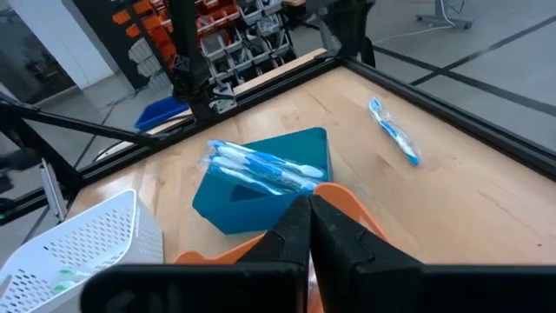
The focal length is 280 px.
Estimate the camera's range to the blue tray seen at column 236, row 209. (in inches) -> ~14 in
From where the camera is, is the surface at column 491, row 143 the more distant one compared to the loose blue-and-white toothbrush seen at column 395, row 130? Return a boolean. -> false
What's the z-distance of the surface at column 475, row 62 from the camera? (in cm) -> ~202 cm
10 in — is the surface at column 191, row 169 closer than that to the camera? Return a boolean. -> false
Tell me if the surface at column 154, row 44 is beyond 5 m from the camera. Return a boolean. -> false
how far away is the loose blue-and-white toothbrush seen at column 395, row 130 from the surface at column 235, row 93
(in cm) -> ~49 cm
